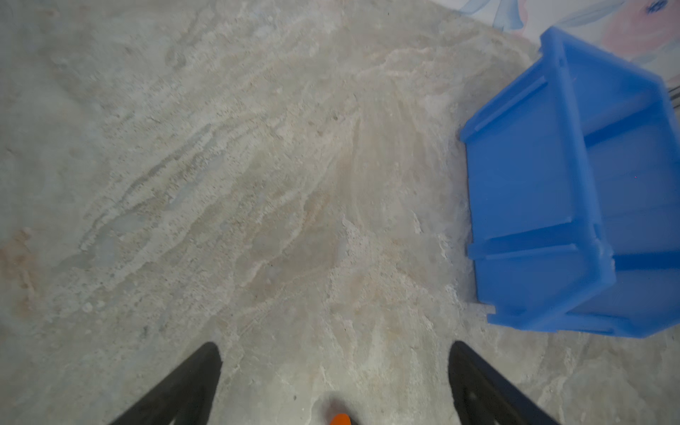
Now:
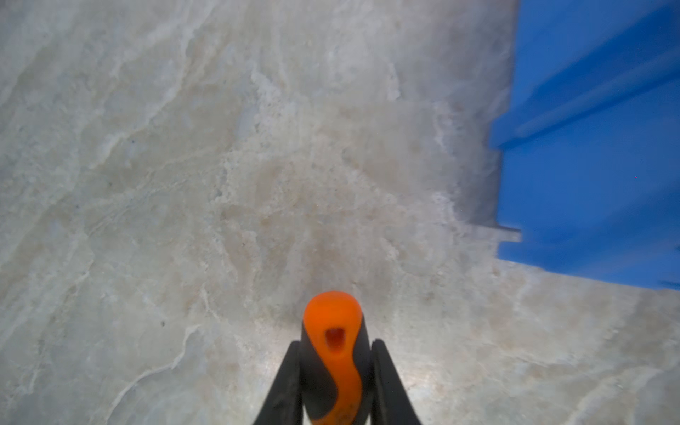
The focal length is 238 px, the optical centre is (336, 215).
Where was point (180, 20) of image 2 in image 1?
[300, 189]
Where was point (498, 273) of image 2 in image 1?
[484, 330]
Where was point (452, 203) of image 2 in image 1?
[455, 291]
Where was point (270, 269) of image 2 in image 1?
[362, 345]
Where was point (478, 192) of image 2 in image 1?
[466, 283]
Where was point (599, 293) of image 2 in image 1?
[531, 335]
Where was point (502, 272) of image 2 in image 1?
[485, 329]
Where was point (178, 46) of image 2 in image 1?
[299, 204]
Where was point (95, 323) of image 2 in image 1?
[244, 407]
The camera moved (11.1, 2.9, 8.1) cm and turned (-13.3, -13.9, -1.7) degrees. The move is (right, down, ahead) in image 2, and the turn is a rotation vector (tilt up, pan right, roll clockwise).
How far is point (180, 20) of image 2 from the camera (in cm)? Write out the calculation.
Same point in image 1: (300, 189)
Lens distortion: small, but non-square pixels can throw off triangulation
Depth by eye ≈ 13.7 cm
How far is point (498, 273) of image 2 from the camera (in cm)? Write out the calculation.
Same point in image 1: (484, 330)
Lens distortion: small, but non-square pixels can throw off triangulation
Depth by eye ≈ 14.1 cm
